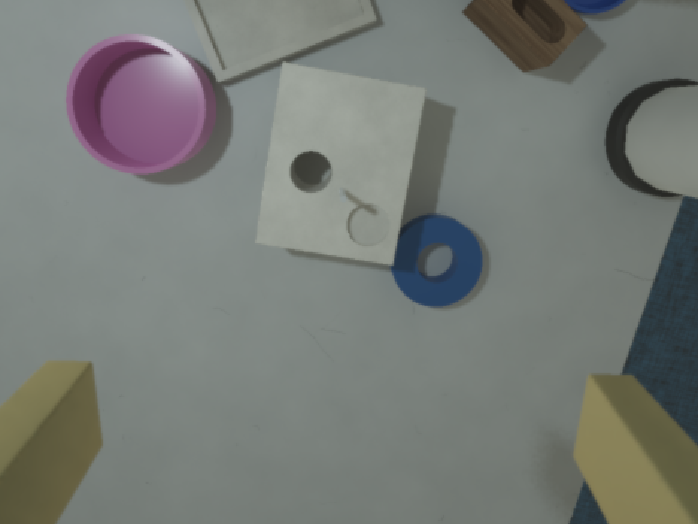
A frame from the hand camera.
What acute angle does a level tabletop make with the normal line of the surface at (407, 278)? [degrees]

90°

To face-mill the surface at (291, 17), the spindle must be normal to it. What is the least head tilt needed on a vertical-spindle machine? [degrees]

0°

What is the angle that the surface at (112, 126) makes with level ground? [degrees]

0°

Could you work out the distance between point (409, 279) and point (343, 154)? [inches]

5 in

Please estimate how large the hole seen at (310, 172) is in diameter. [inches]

1 in

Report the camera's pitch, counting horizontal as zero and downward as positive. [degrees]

75°

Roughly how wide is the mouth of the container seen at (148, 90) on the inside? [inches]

3 in

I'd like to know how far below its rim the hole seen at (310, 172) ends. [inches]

2 in

